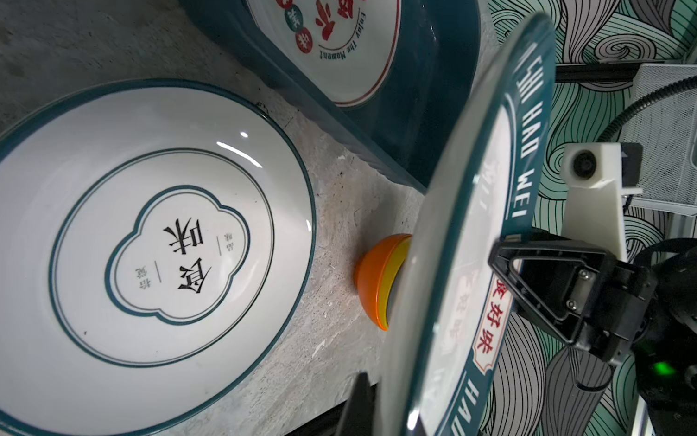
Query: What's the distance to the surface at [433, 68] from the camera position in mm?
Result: 440
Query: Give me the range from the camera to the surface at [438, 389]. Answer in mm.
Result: 144
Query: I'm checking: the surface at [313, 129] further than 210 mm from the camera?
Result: Yep.
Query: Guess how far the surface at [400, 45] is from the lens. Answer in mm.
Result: 384
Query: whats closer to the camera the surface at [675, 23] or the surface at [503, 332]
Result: surface at [503, 332]
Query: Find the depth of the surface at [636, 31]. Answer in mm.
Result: 585
